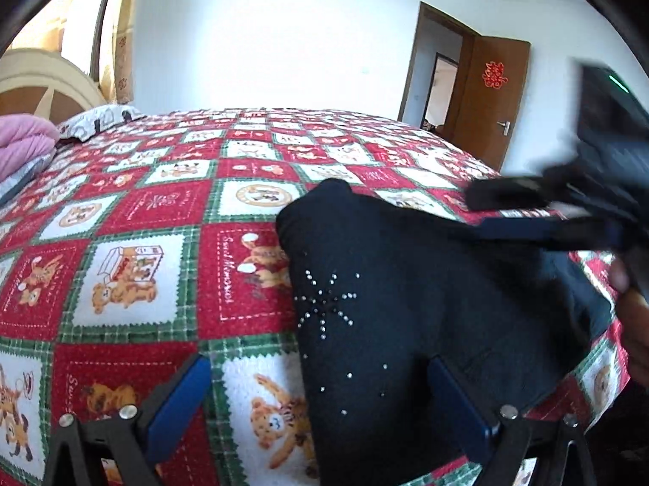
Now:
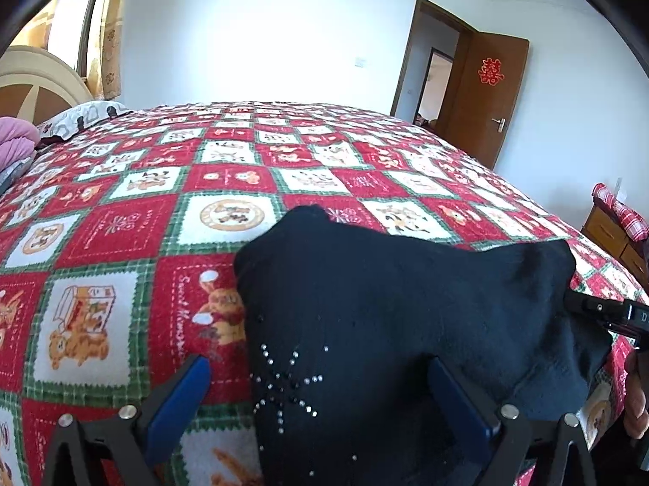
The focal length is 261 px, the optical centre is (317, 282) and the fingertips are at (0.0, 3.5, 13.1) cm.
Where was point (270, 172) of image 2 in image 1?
[291, 166]
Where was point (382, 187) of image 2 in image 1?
[392, 181]
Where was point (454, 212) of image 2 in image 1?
[458, 201]
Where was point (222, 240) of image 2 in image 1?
[258, 212]
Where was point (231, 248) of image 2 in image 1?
[267, 219]
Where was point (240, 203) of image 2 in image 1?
[269, 187]
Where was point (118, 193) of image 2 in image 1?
[153, 179]
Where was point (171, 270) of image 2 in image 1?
[215, 233]
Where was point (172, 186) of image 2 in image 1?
[205, 174]
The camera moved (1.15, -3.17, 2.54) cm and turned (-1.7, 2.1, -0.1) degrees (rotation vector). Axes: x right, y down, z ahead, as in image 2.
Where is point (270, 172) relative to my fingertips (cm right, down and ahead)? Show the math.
Same point in image 1: (291, 166)
Lens distortion: too large to triangulate
Depth ≈ 29.3 cm
Right of the camera ≈ -5.7 cm
Down from the camera ≈ -13.4 cm
Offset = (right, down, depth) - fingertips = (-5.7, -13.4, 29.3) - (0.0, 3.5, 13.1) = (-5.7, -16.9, 16.2) cm
Would the fingertips close on that exact spot? no
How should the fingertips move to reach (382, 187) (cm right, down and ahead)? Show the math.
Same point in image 1: (392, 181)
Lens distortion: too large to triangulate
Depth ≈ 31.2 cm
Right of the camera ≈ 8.4 cm
Down from the camera ≈ -12.1 cm
Offset = (right, down, depth) - fingertips = (8.4, -12.1, 31.2) - (0.0, 3.5, 13.1) = (8.4, -15.6, 18.1) cm
Would the fingertips close on that exact spot? no
